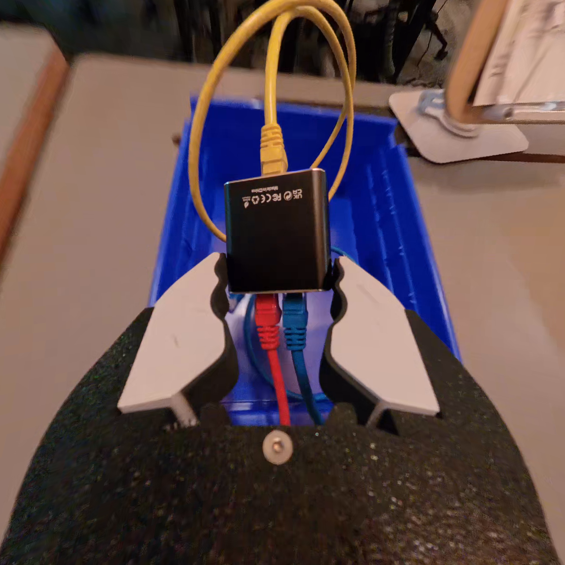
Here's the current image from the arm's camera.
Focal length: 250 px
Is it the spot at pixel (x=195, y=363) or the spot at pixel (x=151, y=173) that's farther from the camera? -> The spot at pixel (x=151, y=173)
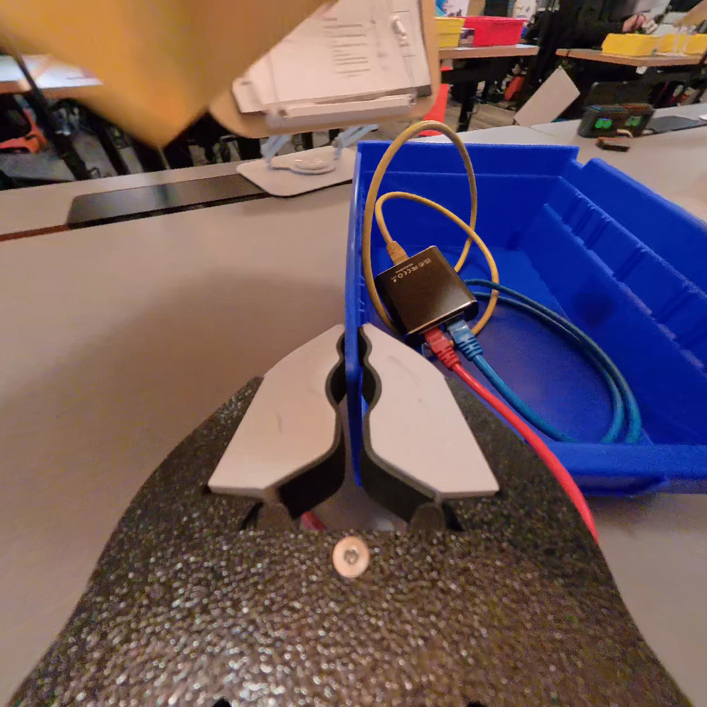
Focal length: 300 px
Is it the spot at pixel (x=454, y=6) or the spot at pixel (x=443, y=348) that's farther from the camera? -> The spot at pixel (x=454, y=6)
